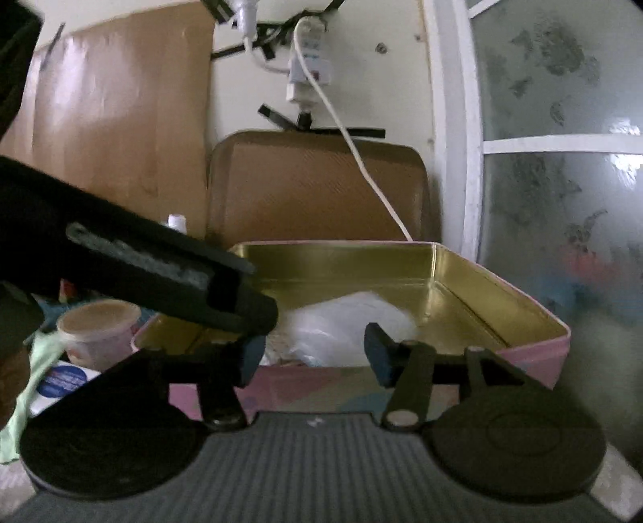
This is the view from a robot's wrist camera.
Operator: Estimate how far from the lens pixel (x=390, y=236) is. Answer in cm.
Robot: Around 45.8 centimeters
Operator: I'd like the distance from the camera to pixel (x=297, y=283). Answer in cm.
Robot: Around 44.5 centimeters
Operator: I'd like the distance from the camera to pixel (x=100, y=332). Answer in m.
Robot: Around 0.189 meters
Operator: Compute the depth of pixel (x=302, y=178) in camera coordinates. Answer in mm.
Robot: Around 448 millimeters
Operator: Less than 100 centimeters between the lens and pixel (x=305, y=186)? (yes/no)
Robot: Yes
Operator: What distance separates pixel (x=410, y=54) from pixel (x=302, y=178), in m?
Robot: Around 0.335 meters
